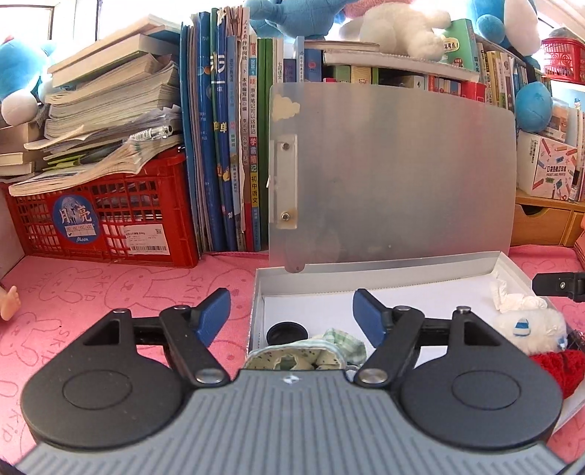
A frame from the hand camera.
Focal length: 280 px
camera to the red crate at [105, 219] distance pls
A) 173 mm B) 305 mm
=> B) 305 mm
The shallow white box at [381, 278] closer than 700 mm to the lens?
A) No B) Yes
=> B) Yes
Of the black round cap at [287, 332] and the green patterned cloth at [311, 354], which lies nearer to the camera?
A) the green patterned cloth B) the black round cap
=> A) the green patterned cloth
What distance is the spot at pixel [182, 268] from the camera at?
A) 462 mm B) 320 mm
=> B) 320 mm
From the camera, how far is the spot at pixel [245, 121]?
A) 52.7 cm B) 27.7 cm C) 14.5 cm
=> B) 27.7 cm
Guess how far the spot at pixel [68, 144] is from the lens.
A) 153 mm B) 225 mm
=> B) 225 mm
